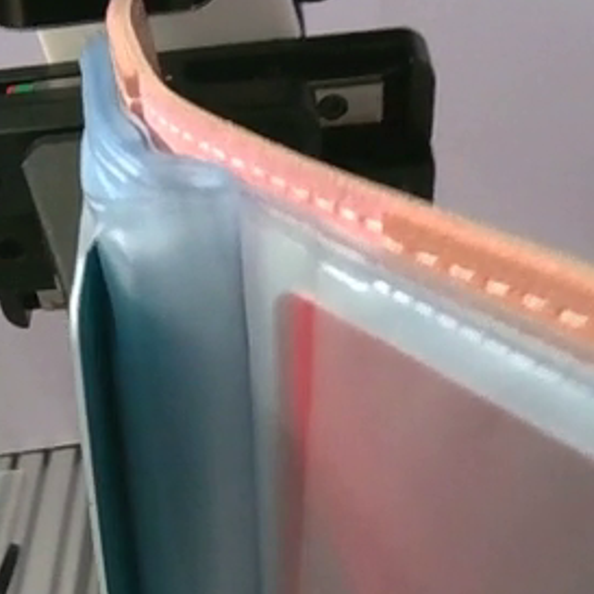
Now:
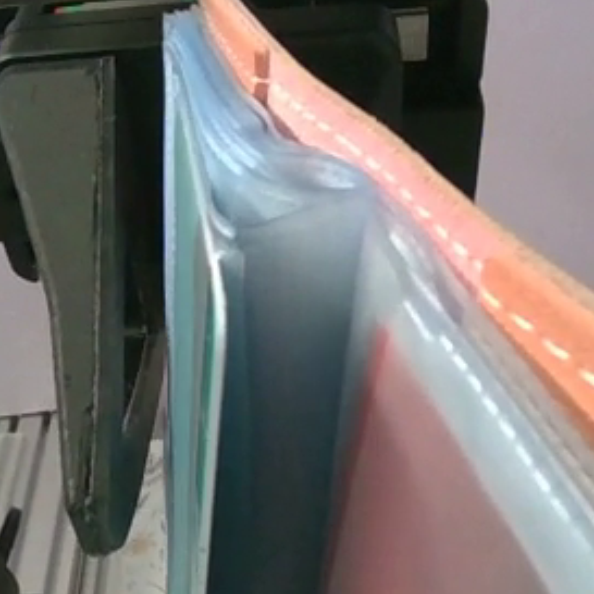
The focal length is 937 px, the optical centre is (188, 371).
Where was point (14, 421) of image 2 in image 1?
[14, 458]
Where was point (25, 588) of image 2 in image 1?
out of view
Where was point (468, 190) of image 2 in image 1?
hidden
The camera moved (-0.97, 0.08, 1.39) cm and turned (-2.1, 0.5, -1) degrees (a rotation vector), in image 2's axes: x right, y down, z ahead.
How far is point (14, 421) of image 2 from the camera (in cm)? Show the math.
In image 1: (14, 458)
Lens distortion: small
Corrected for the turn = (14, 458) rotated by (2.1, -0.5, 1) degrees = (5, 420)
Parallax in x = 5 − 14 = -9 px, too small to triangulate
Estimated depth ≈ 82.9 cm
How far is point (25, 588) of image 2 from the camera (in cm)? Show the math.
In image 1: out of view, so can't triangulate
Estimated depth ≈ 67.0 cm
